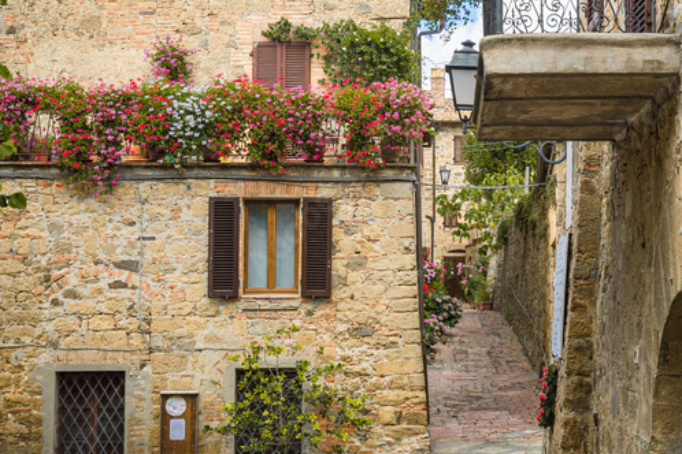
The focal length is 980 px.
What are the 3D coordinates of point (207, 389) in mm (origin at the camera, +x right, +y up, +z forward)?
(-1691, -2082, 12950)

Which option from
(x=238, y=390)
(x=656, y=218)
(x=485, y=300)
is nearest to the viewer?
(x=656, y=218)

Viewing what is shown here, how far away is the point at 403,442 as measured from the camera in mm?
12771

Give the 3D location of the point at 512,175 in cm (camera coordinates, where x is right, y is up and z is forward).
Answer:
(360, 107, 2021)

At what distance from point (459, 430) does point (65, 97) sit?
23.2 ft

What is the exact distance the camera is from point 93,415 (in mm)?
13190

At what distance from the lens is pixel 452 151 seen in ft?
109

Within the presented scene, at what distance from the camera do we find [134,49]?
14.9 m

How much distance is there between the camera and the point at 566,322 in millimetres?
8091

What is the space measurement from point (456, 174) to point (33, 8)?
20502 millimetres

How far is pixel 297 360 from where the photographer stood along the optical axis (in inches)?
507

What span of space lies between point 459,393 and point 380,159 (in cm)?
537

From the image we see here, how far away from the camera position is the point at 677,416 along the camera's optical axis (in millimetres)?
5091

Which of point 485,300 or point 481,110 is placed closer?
point 481,110

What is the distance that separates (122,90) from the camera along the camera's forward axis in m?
13.4

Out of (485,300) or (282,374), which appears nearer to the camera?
(282,374)

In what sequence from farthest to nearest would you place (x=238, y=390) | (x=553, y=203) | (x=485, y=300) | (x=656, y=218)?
(x=485, y=300)
(x=553, y=203)
(x=238, y=390)
(x=656, y=218)

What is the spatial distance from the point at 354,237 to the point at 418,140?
63.2 inches

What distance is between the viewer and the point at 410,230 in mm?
13154

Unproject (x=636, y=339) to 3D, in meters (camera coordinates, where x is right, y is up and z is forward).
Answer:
(1.80, -0.69, 5.84)

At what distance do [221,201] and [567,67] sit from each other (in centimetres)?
895

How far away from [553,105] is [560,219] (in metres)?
5.00
